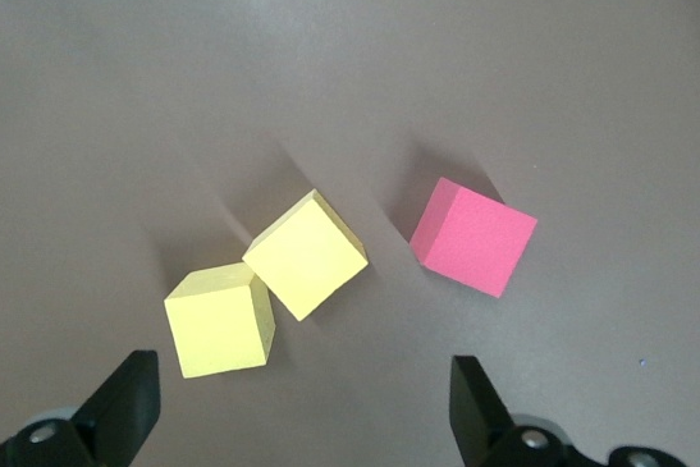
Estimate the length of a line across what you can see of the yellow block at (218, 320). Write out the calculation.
True size ≈ 7.5 cm
Edges: (171, 330), (271, 310)
Size in the image = √((271 − 171)² + (330 − 310)²) = 102 px
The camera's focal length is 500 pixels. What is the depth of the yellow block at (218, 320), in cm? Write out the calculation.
Distance = focal length × true size / size in the image = 500 × 7.5 / 102 = 36.8 cm
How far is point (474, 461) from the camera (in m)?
0.119
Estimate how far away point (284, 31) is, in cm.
37.7
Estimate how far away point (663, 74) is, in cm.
38.5
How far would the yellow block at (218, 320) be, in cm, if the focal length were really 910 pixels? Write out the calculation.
Distance = focal length × true size / size in the image = 910 × 7.5 / 102 = 66.9 cm
